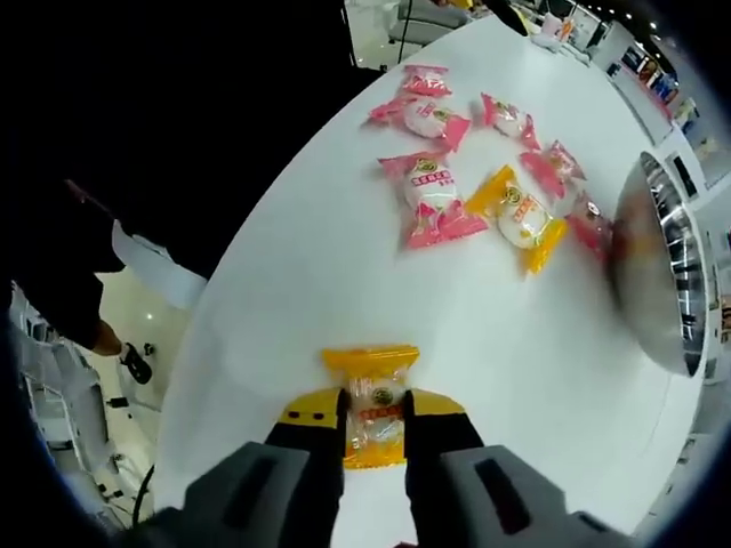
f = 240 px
Input: What is the distance between the camera and the pink marshmallow at 432,198?
1. 0.295 metres 2. 0.134 metres
Output: 2
Input: Quick one: depth of the yellow marshmallow at 370,402?
1. 0.100 metres 2. 0.408 metres 3. 0.202 metres
Output: 1
Input: For this image, determine the depth of the white table at 286,274.
1. 0.278 metres 2. 0.069 metres 3. 0.558 metres 4. 0.139 metres
Output: 4
Input: Which would the camera see as farther away: the spot at pixel 379,400 or the spot at pixel 471,232?
1. the spot at pixel 471,232 2. the spot at pixel 379,400
Output: 1
Input: What's the z-distance of the spot at pixel 249,367 from the camera?
1. 0.124 metres 2. 0.059 metres 3. 0.028 metres 4. 0.013 metres
Output: 1
Input: Depth estimate for the spot at pixel 528,313, please.
1. 0.136 metres 2. 0.259 metres
Output: 1
